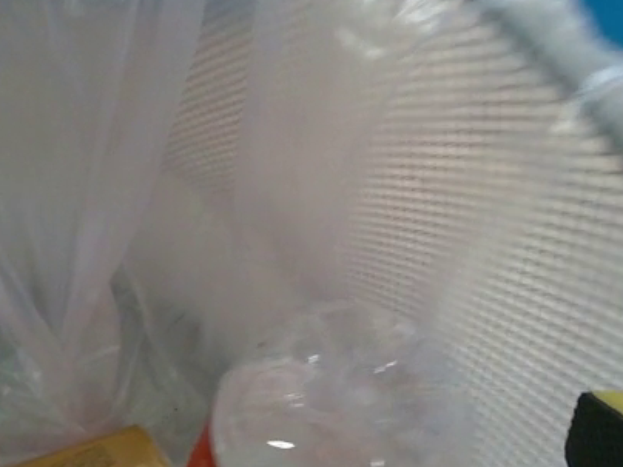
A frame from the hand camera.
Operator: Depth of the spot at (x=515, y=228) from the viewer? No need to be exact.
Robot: 5 in
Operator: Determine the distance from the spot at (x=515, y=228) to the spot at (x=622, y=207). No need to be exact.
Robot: 1 in
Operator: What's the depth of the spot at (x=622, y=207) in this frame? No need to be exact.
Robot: 5 in
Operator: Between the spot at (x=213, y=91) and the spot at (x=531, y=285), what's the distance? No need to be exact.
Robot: 4 in
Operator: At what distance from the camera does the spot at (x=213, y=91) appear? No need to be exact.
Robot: 6 in
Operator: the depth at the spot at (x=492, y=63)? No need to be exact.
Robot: 5 in
